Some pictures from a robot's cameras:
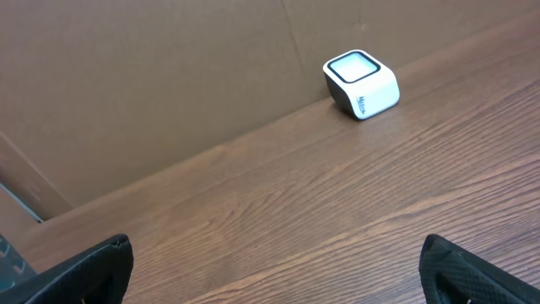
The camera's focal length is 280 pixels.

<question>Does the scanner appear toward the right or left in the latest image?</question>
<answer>right</answer>
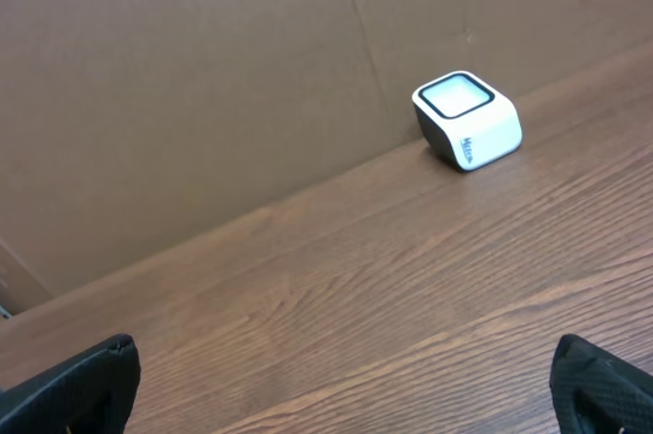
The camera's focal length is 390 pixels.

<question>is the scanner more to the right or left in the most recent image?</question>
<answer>right</answer>
